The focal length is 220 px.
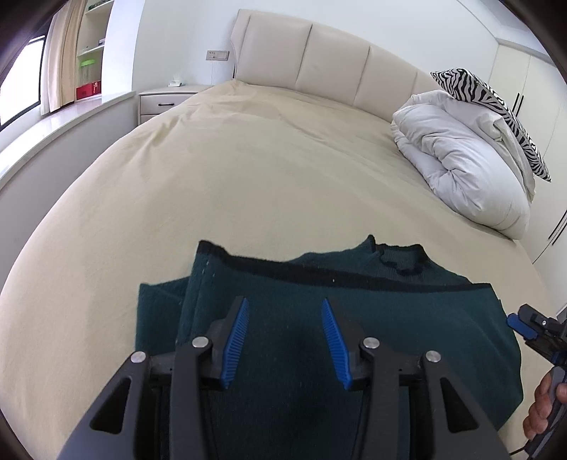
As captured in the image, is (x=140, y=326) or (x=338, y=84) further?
(x=338, y=84)

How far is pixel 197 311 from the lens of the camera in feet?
0.412

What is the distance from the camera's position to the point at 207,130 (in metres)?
0.389

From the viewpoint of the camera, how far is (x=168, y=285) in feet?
0.475

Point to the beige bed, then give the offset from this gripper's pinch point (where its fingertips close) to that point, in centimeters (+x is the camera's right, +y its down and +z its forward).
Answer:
[230, 170], offset (-7.6, -14.2, 16.2)

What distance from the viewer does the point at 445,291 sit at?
0.215 metres

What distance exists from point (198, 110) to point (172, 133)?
8.57 inches

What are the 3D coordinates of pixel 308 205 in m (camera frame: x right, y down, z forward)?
(0.032, -0.052, 0.277)

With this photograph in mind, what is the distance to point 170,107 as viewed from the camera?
1078 millimetres

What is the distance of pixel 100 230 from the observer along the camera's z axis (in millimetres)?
166

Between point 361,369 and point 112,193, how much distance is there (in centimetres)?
30.2

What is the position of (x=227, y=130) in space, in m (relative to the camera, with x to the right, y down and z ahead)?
(-0.119, -0.242, 0.403)

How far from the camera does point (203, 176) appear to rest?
26.6cm

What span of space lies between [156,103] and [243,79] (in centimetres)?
62.2

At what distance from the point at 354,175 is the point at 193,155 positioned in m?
0.295

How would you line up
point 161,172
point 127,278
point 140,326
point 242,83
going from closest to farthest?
point 140,326
point 127,278
point 161,172
point 242,83

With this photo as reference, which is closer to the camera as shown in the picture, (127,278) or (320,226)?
(127,278)

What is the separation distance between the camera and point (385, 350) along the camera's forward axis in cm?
6.9
